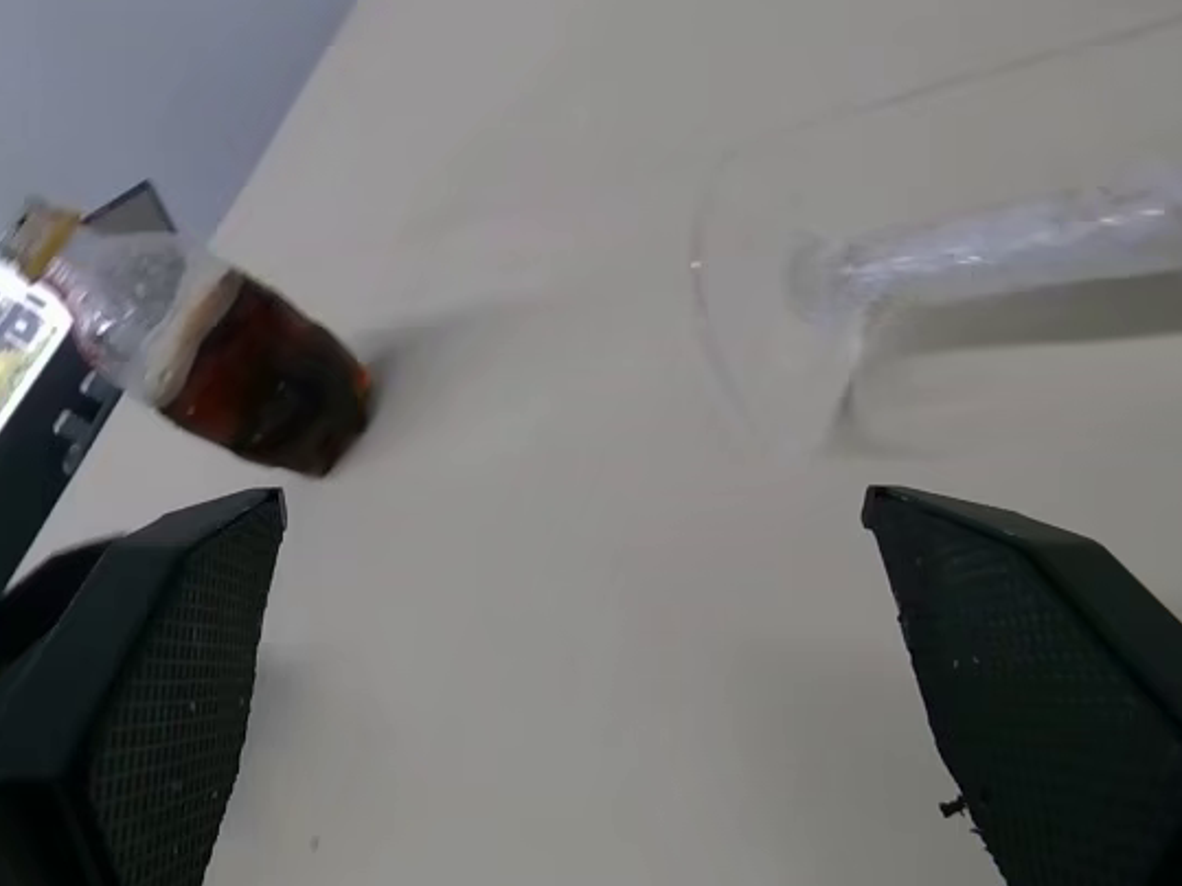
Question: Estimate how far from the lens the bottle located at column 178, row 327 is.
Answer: About 12.7in.

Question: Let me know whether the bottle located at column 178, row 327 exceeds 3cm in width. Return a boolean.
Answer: True

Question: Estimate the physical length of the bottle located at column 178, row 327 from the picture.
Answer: About 5.9in.

